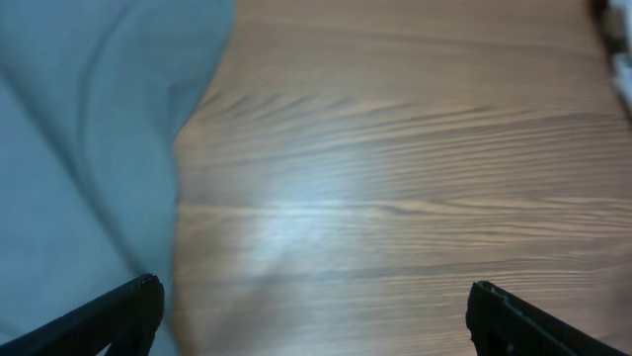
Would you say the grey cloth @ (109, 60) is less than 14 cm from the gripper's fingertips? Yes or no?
No
